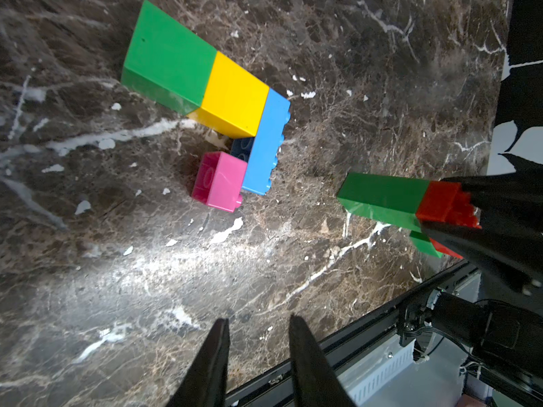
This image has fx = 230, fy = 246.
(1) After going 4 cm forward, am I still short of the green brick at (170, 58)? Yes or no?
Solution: yes
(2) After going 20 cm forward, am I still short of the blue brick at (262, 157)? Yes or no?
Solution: no
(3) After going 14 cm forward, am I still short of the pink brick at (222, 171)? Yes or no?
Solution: no
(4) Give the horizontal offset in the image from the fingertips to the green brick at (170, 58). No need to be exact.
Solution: left by 4 cm
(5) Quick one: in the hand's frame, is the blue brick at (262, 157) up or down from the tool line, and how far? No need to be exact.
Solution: up by 4 cm
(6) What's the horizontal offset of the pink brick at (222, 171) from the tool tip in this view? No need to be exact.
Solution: left by 2 cm
